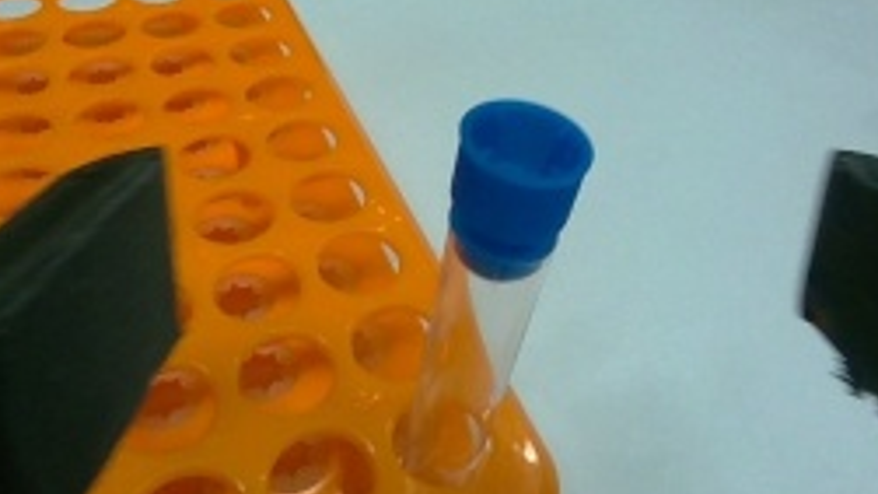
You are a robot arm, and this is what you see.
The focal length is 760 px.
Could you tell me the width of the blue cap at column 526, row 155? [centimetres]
Around 1.5 centimetres, I'd say.

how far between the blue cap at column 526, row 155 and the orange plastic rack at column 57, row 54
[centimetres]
I'd say 17.3 centimetres.

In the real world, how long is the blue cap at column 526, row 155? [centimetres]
I'd put the blue cap at column 526, row 155 at 2.2 centimetres.

